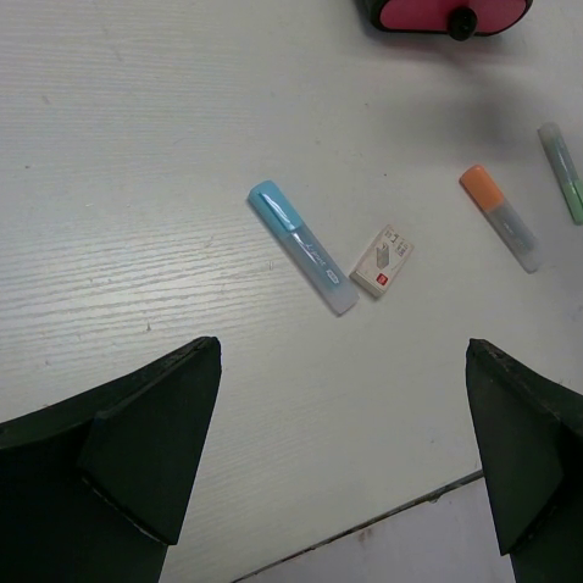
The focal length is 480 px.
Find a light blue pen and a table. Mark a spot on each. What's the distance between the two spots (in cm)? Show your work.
Light blue pen: pixel (300, 248), depth ≈ 36.8 cm
Table: pixel (123, 144), depth ≈ 34.3 cm
Difference in the image plane ≈ 14.5 cm
Depth difference = 36.8 - 34.3 = 2.5 cm
Straight-line distance = sqrt(difference in the image plane^2 + depth difference^2) = sqrt(14.5^2 + 2.5^2) = 14.7 cm
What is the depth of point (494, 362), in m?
0.12
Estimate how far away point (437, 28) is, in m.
0.49
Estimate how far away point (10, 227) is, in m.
0.30
